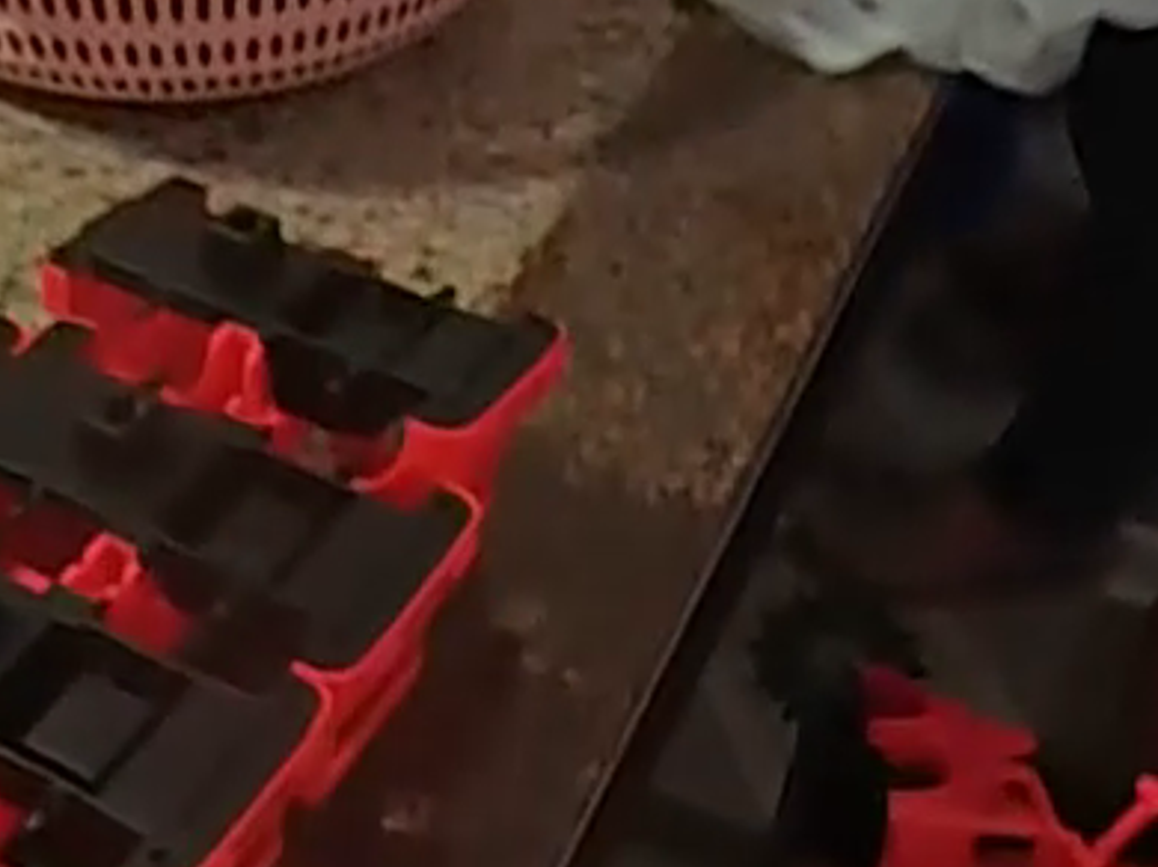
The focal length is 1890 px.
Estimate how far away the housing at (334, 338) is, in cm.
58.4
